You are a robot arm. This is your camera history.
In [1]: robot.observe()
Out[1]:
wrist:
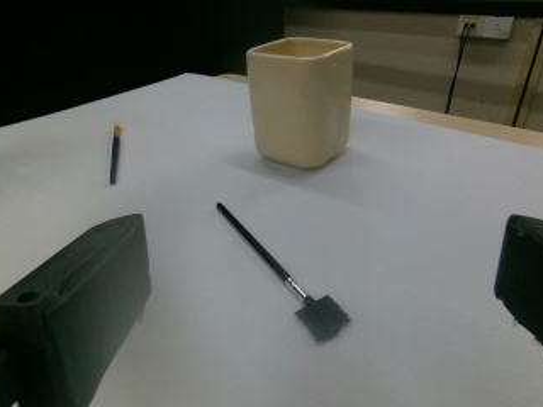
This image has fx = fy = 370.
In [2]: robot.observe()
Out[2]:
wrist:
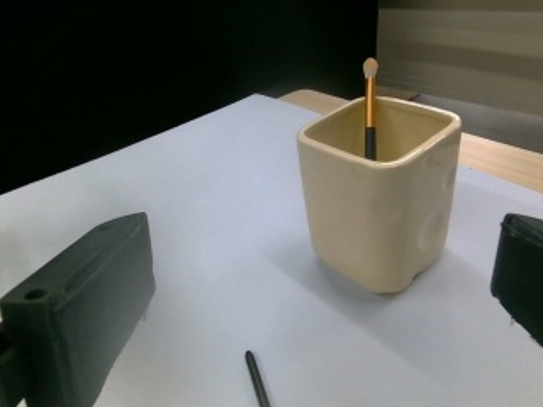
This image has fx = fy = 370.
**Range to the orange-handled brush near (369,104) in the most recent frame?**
I'd estimate 26.2 centimeters.

